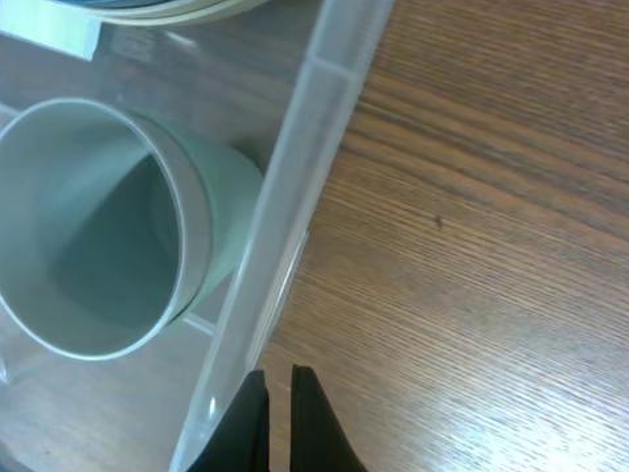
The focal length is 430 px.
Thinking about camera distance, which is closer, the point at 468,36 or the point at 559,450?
the point at 468,36

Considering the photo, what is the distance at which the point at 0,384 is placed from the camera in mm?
288

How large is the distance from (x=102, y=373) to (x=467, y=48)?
0.274 m

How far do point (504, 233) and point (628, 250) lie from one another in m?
0.047

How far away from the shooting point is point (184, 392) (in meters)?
0.253

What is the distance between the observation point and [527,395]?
210mm

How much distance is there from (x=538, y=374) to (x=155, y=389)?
0.210 metres

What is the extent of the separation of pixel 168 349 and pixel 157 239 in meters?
0.075

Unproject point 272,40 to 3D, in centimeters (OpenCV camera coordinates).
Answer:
(-2.0, -9.4, 20.4)

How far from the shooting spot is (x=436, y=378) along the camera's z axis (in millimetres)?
218

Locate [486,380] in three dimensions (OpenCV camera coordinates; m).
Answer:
(0.081, 0.069, 0.213)

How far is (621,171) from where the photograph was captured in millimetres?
186

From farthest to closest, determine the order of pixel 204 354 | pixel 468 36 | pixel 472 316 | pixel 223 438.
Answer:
pixel 204 354
pixel 472 316
pixel 468 36
pixel 223 438

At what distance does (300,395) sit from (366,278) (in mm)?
140

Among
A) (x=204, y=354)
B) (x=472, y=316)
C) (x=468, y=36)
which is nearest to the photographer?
(x=468, y=36)

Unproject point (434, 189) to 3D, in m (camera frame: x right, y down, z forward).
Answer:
(0.054, -0.021, 0.203)

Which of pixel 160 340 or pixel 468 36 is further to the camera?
pixel 160 340

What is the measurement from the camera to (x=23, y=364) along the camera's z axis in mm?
279

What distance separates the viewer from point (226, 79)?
0.699 feet

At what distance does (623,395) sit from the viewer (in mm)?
202

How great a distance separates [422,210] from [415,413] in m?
0.103

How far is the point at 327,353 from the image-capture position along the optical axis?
0.228 meters
